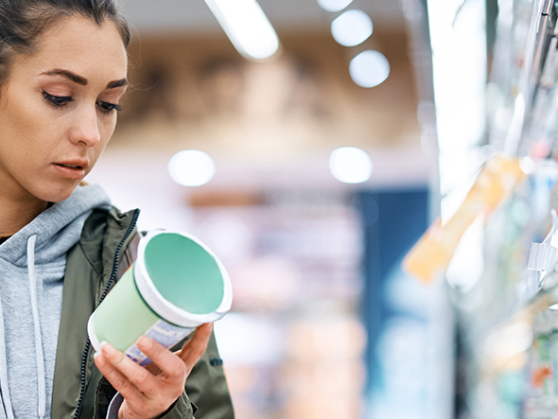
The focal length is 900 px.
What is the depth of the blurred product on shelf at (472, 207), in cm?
198.6
